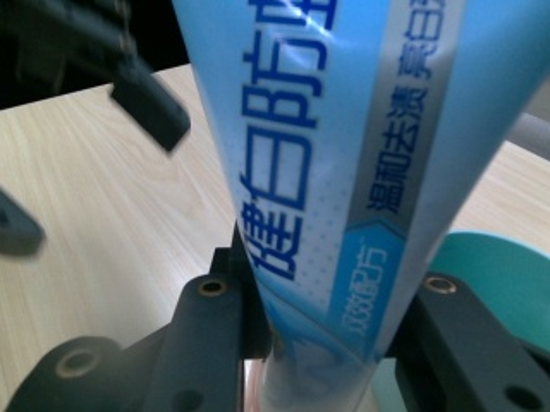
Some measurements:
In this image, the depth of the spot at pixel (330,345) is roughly 6.9 centimeters.
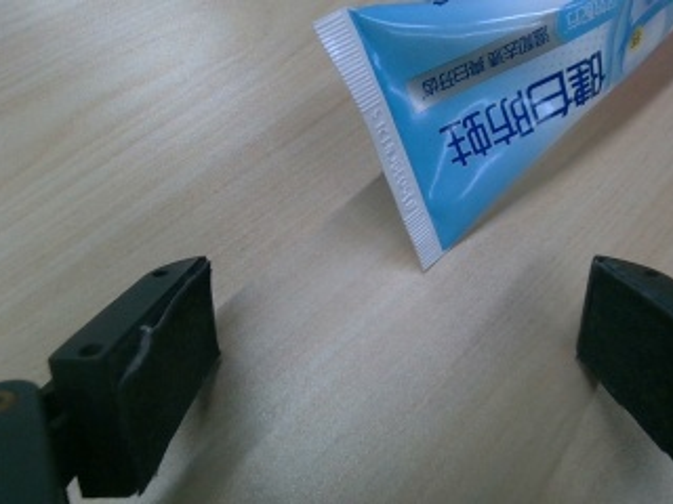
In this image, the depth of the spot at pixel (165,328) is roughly 7.2 centimeters.
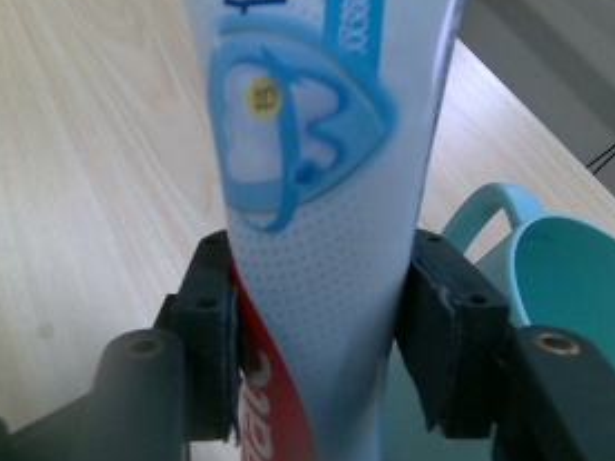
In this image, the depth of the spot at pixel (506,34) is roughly 161.1 centimeters.
